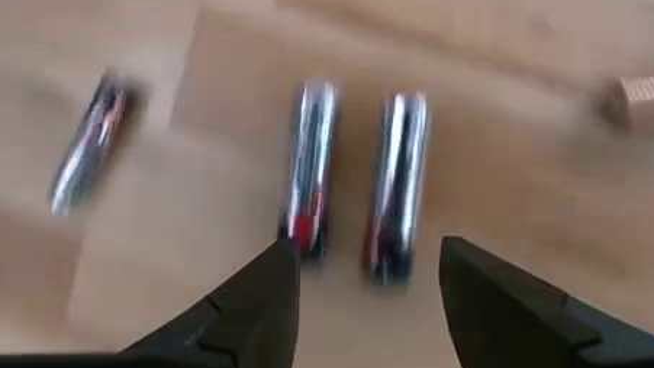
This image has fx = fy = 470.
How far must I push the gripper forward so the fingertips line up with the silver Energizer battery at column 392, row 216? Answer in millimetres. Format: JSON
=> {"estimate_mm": 25}
